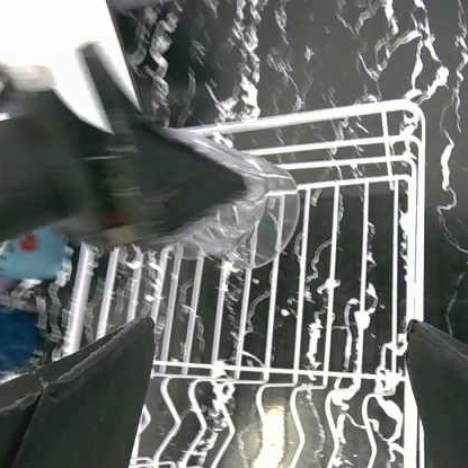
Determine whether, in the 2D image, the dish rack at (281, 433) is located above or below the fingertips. below
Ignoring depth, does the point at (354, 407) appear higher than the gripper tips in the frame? no
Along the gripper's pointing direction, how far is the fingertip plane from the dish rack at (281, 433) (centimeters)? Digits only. 7.8
